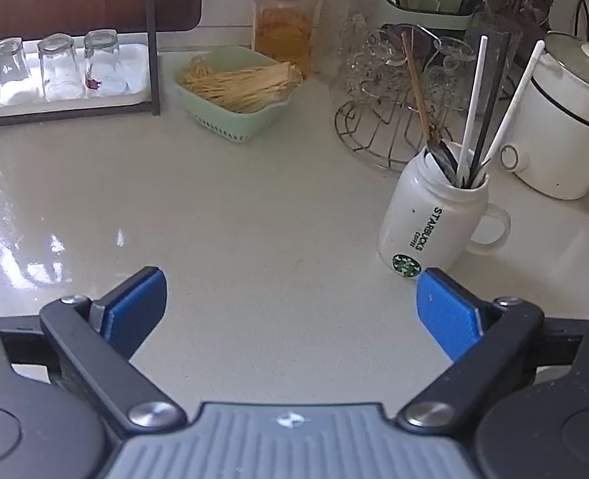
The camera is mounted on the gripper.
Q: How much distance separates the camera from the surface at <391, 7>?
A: Close to 60.6 centimetres.
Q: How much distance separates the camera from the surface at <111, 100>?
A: Close to 57.7 centimetres.
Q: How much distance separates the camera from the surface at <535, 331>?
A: Close to 9.2 centimetres.
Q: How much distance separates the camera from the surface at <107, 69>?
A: Close to 58.6 centimetres.
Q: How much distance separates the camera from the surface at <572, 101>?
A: Close to 48.6 centimetres.
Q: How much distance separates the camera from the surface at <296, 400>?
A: Close to 38.6 centimetres.
